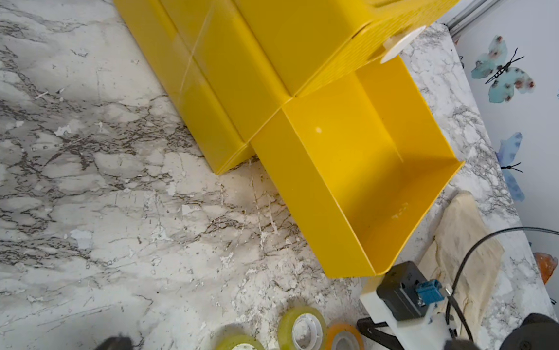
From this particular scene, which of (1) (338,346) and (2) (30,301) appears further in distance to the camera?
(1) (338,346)

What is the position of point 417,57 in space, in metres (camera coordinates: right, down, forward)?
(0.276, -0.219, 0.646)

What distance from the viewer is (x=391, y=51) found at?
0.251 metres

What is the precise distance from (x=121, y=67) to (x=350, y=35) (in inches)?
10.06

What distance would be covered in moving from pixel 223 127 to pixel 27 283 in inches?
7.14

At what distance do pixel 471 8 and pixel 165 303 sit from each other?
2.899ft

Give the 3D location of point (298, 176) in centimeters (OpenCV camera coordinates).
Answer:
(1.5, 0.1, 25.5)

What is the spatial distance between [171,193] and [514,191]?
75.1cm

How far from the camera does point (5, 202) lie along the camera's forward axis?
0.829ft

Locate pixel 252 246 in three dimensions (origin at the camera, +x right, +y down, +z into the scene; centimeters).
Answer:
(-2.7, 7.0, 34.2)

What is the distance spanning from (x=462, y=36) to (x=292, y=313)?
0.802 m

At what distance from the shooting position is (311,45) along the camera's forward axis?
0.623ft

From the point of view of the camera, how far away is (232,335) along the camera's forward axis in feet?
1.003

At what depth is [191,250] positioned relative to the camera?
0.310 meters

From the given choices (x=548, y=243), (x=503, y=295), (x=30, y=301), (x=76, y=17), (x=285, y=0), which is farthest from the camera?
(x=548, y=243)

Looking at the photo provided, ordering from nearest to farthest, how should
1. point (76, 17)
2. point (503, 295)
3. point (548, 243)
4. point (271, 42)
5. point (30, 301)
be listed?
point (271, 42)
point (30, 301)
point (76, 17)
point (503, 295)
point (548, 243)

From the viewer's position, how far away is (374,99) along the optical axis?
0.378 m

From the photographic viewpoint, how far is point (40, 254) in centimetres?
25.4

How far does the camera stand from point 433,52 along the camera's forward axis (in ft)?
2.277

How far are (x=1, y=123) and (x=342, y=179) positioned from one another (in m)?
0.298

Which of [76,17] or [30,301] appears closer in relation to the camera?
[30,301]

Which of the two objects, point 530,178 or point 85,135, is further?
point 530,178

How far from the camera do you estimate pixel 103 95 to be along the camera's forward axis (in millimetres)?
313
